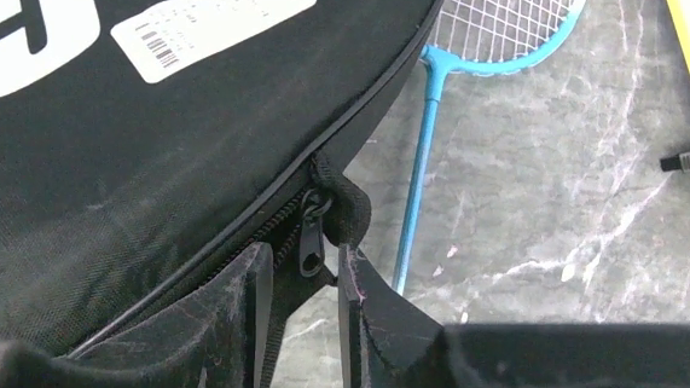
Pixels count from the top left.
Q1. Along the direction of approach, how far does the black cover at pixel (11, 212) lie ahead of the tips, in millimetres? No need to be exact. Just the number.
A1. 9

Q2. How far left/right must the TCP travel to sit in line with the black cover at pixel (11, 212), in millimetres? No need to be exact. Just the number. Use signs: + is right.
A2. -84

